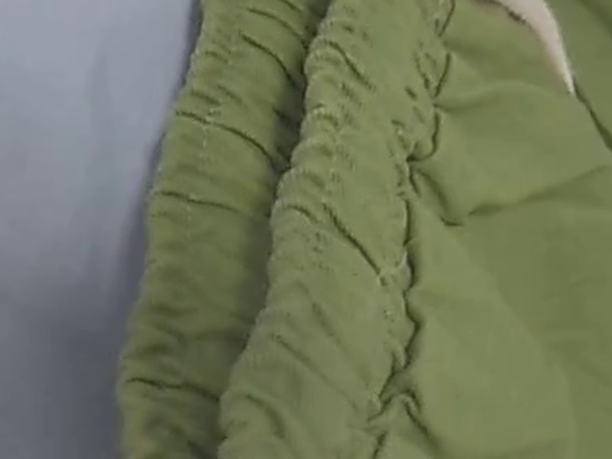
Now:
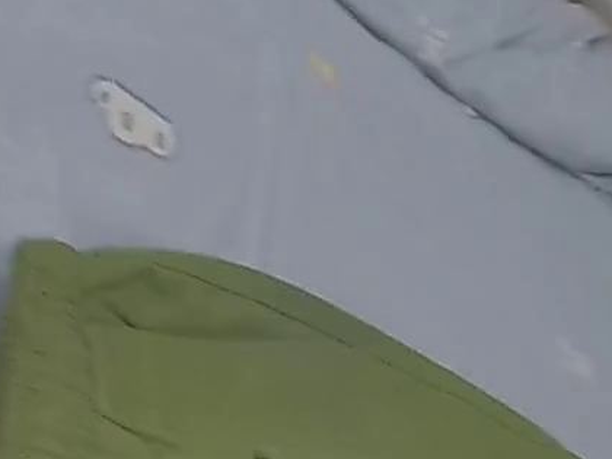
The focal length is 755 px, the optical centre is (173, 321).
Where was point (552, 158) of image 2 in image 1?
out of view
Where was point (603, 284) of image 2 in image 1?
out of view
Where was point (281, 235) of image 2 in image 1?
out of view
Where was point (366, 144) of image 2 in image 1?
out of view
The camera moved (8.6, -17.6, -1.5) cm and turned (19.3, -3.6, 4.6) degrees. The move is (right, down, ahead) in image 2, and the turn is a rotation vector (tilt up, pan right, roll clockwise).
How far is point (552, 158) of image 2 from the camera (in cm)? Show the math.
In image 1: out of view, so can't triangulate
Depth: about 70.9 cm
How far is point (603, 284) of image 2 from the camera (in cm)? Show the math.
In image 1: out of view, so can't triangulate
Depth: about 66.8 cm
